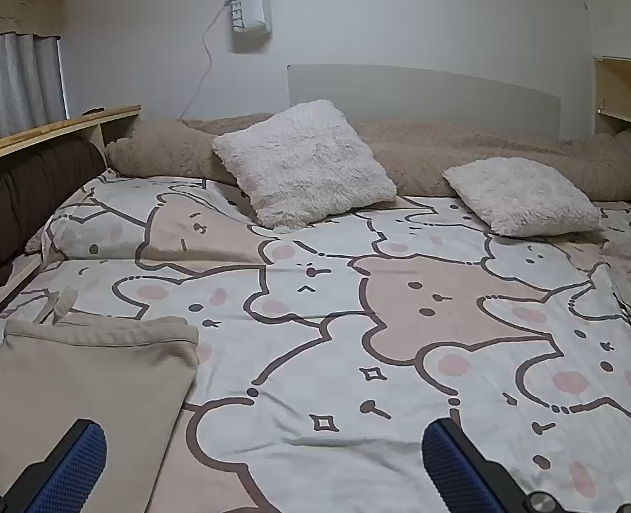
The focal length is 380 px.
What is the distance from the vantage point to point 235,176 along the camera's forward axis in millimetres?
926

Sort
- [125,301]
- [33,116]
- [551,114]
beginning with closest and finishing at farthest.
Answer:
[125,301] < [33,116] < [551,114]

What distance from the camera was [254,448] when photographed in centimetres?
32.7

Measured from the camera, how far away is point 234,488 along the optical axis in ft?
0.920

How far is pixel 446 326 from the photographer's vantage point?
0.519 metres

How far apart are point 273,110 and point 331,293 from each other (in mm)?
925

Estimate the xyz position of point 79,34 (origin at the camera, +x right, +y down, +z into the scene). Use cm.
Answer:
(-86.3, -93.0, 107.9)

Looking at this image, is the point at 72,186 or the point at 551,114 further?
the point at 551,114

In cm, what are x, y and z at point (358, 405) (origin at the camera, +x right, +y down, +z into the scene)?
(5.0, 15.8, 38.4)

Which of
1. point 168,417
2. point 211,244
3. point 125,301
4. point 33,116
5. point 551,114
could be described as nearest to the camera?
point 168,417

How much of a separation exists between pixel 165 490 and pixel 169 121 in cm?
106.4

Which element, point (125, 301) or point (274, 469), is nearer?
point (274, 469)

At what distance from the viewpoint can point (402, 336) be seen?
1.642 ft

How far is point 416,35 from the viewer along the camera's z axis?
47.13 inches

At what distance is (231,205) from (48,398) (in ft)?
2.388

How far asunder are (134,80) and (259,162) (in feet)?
2.480

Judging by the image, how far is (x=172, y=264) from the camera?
68.7cm

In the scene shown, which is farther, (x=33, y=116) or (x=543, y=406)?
(x=33, y=116)

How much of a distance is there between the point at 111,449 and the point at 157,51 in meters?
1.355

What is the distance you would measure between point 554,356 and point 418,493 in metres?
0.309

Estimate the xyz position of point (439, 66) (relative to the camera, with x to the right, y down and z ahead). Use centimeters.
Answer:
(48.4, -72.7, 124.6)

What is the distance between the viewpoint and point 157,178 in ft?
3.331

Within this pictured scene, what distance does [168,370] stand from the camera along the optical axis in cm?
39.7
